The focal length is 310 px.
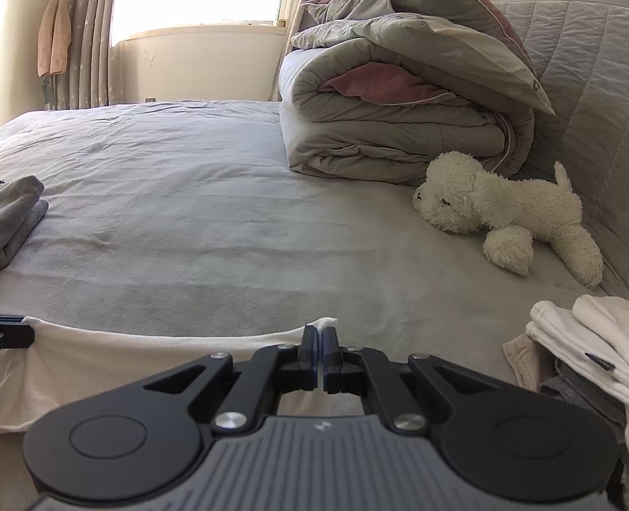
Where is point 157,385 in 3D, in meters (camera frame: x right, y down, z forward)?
(-0.042, 0.034, 0.068)

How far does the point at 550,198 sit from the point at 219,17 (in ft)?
8.168

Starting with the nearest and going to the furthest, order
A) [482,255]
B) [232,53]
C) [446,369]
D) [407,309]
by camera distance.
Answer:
[446,369], [407,309], [482,255], [232,53]

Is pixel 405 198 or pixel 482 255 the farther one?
pixel 405 198

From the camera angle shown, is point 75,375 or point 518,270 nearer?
point 75,375

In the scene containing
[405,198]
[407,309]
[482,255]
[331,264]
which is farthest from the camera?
[405,198]

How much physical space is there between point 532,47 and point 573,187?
45.1 cm

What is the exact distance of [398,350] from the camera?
0.228m

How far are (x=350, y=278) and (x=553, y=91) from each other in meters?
0.688

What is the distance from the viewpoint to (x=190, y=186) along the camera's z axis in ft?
1.373

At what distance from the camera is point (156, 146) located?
1.877 feet

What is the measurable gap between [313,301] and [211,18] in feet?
8.246

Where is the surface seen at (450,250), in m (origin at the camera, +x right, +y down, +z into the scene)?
(0.169, -0.006, 0.353)

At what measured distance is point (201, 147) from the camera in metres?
0.584

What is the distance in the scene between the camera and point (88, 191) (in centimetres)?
37.5

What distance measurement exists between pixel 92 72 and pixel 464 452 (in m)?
2.685

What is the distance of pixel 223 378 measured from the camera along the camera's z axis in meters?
0.080

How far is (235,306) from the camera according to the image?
0.799 ft

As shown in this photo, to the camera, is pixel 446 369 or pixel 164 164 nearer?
pixel 446 369

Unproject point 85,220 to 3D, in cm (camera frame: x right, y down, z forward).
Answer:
(-29.7, -4.7, 31.3)

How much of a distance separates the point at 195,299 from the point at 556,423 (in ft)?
0.823

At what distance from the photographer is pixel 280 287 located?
0.886ft

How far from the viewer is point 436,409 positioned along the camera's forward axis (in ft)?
0.210
